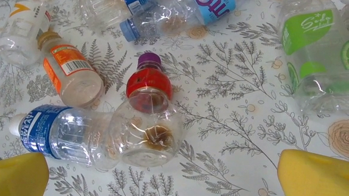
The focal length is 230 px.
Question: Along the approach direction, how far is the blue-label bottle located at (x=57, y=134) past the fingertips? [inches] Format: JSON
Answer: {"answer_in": 5.5}

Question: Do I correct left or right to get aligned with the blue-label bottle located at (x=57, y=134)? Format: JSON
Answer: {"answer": "left"}

